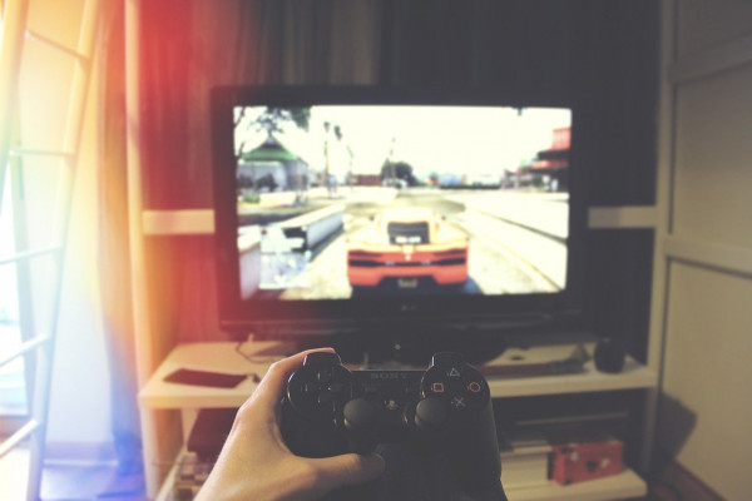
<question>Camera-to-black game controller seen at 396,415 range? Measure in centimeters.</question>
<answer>~53.1 cm</answer>
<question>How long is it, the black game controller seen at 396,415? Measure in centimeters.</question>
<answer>~15.5 cm</answer>
